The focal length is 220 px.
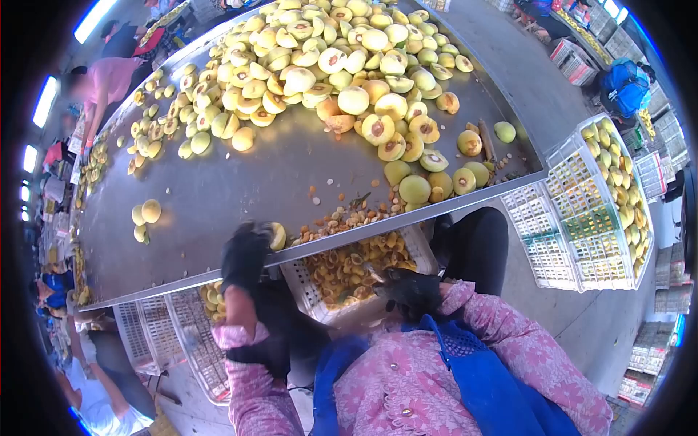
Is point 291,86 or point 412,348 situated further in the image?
point 291,86

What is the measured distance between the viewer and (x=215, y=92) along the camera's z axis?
447 millimetres

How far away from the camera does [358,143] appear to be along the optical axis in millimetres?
470

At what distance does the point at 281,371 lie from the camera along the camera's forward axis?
0.27m

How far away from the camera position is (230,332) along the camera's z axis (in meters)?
0.25

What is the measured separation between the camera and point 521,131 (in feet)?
1.34

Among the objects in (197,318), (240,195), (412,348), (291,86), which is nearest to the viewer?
(412,348)

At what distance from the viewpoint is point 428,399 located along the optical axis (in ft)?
0.55

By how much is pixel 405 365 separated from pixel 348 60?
56.7 cm

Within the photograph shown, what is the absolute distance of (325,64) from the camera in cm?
39.1

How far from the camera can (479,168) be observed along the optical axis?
404 millimetres

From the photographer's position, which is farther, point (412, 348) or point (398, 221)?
point (398, 221)

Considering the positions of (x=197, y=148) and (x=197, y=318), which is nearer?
(x=197, y=148)

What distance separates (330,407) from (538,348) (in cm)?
27.0

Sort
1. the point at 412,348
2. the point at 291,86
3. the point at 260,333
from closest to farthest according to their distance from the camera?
the point at 412,348
the point at 260,333
the point at 291,86

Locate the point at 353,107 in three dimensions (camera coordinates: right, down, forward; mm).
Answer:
(-11, -225, 391)

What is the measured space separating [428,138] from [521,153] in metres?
0.27

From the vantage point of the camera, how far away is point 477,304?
1.037ft

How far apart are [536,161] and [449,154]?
0.23 meters

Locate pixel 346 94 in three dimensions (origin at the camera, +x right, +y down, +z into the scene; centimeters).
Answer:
(-2.3, -24.5, 37.3)

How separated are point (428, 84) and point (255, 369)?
2.096 feet

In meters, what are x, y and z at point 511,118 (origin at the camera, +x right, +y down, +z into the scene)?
(0.388, -0.269, 0.423)

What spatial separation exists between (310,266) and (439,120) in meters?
0.57
